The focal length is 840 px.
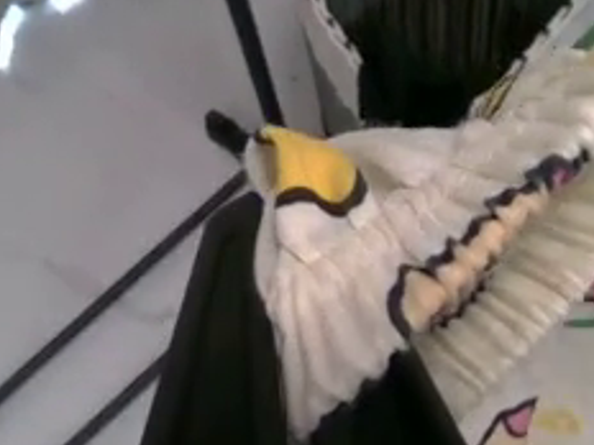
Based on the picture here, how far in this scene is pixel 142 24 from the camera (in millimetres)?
1491

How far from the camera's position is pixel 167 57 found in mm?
1443

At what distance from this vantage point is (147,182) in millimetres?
1315

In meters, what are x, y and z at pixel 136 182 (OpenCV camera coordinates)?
(-0.256, -0.062, 1.316)

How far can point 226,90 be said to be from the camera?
54.73 inches

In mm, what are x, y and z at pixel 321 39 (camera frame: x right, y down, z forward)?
(22, -180, 835)

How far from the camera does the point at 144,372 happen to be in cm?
114.3

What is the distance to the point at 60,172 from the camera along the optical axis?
1.343 meters

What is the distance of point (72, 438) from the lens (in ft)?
3.615

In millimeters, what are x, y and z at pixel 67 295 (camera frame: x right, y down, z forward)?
(-344, 111, 1225)

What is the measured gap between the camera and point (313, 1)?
817 millimetres

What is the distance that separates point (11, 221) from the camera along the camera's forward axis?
1.306 meters
